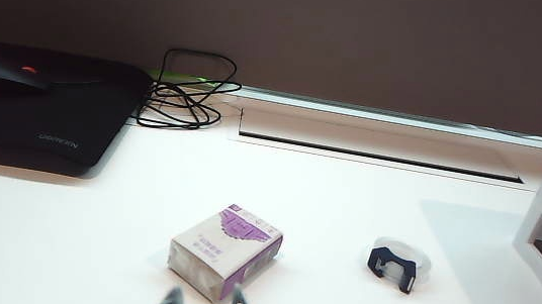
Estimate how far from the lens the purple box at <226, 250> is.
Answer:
0.34 m
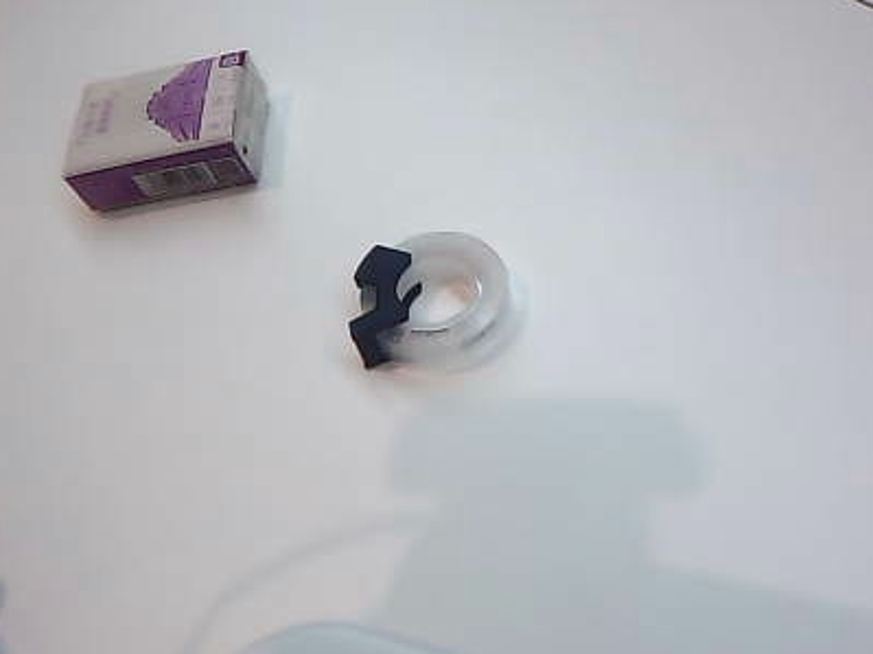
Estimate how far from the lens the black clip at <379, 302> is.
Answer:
0.32 m
